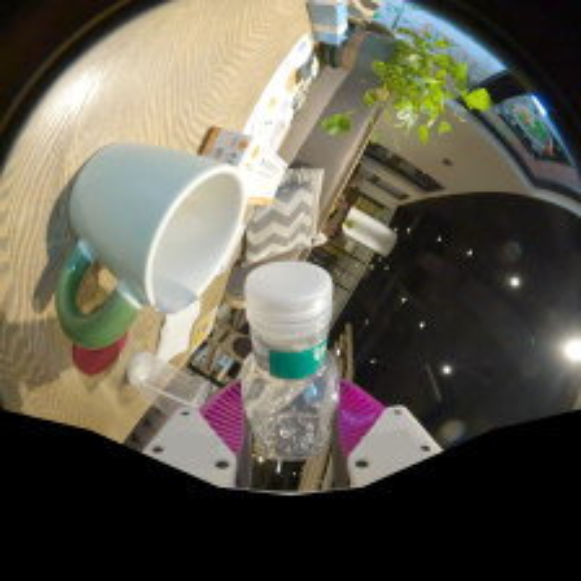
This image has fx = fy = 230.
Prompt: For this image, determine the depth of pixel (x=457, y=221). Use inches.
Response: Approximately 110.0 in.

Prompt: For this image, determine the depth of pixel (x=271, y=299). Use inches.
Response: Approximately 3.2 in.

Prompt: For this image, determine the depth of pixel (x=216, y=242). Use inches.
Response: Approximately 5.8 in.

